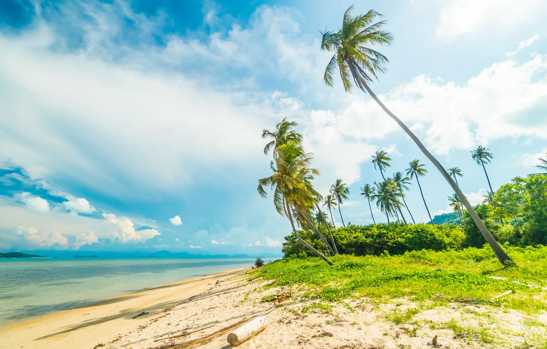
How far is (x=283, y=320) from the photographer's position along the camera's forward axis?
5879 mm

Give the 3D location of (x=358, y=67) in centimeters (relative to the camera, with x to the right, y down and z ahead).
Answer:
(530, -666, 1380)

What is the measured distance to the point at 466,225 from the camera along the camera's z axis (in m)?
20.6

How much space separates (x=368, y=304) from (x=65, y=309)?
63.8ft

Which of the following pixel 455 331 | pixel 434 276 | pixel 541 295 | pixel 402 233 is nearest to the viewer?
pixel 455 331

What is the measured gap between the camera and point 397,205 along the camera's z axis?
131 feet

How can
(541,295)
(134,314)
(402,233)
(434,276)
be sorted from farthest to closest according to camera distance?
(402,233) → (134,314) → (434,276) → (541,295)

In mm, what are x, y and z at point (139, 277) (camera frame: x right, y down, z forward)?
(-21030, 16085, 34500)

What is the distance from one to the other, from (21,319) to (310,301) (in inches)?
678

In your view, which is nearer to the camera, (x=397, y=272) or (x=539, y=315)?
(x=539, y=315)

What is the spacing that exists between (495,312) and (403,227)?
20567 mm

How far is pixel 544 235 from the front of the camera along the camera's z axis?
50.7ft

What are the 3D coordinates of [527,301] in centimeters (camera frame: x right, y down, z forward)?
(549, 276, 478)

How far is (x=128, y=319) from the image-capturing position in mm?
10711

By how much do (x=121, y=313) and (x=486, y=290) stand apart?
1634cm

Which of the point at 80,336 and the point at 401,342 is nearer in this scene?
the point at 401,342

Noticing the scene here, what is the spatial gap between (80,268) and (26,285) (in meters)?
36.7

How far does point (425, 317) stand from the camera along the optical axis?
15.5ft

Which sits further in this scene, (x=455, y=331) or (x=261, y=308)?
(x=261, y=308)

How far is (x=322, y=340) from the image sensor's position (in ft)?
14.8

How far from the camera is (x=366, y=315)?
537 cm

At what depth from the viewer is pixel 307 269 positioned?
13.8m

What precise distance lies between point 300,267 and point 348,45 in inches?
563
